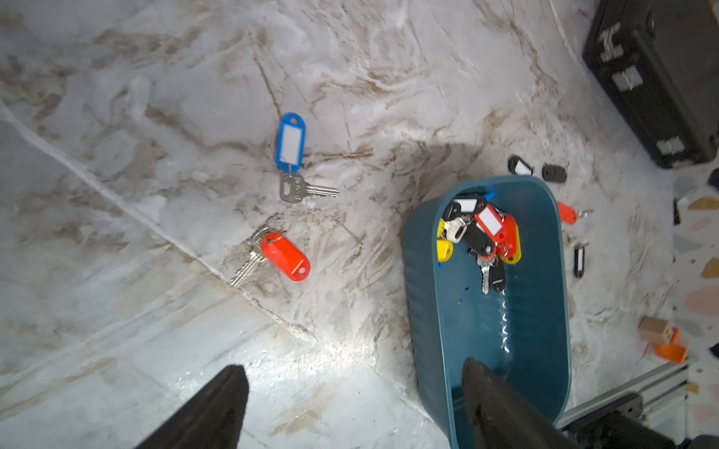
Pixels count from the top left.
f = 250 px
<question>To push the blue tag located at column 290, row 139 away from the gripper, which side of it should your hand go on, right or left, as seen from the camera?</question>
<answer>Right.</answer>
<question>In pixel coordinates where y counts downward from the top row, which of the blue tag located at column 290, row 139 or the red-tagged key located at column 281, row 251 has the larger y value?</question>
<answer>The red-tagged key.</answer>
